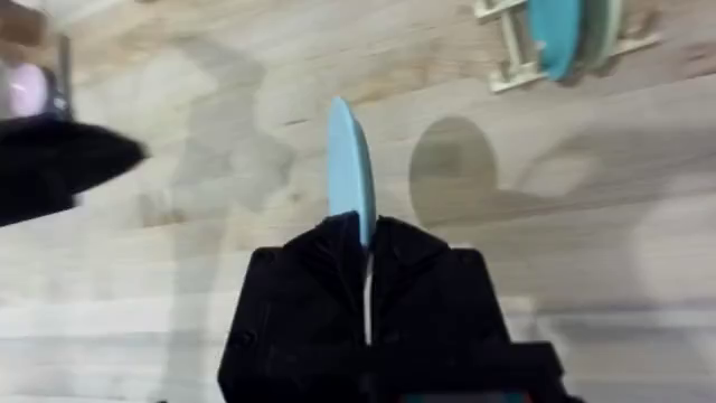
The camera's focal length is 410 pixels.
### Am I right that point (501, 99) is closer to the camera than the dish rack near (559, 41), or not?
No

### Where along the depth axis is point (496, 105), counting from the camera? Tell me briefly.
The distance from the camera to point (496, 105) is 14.7 in.

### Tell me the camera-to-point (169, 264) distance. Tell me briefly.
The camera is separated from point (169, 264) by 20.7 in.

